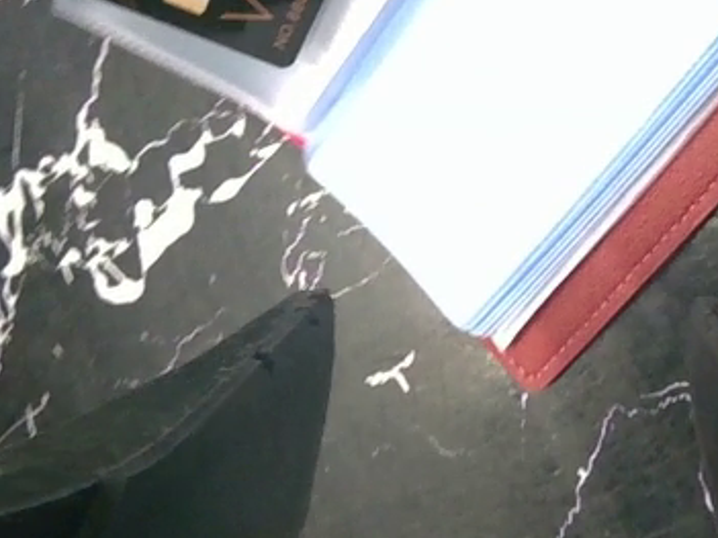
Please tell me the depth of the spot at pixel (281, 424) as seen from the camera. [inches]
4.8
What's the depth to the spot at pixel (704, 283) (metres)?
0.177
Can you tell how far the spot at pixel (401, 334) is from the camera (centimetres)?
22.3
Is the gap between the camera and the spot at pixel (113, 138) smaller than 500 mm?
Yes.
